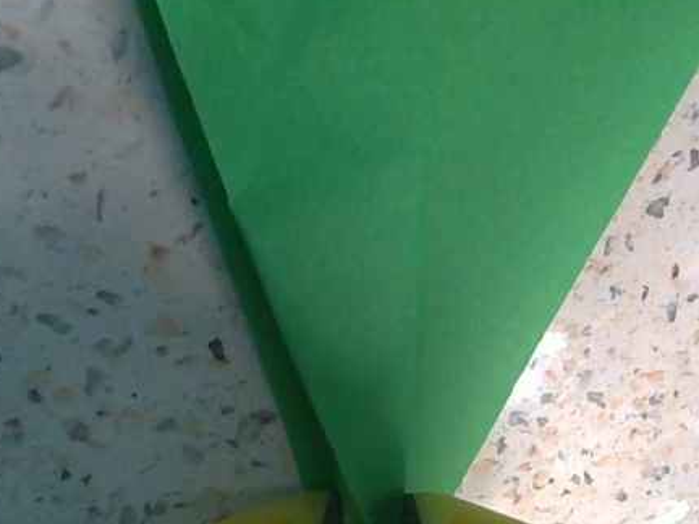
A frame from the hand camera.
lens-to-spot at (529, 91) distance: 3 inches
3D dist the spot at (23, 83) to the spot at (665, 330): 4 inches
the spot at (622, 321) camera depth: 4 inches
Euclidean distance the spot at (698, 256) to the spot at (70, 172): 4 inches
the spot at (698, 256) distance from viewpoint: 4 inches
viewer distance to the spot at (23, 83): 3 inches
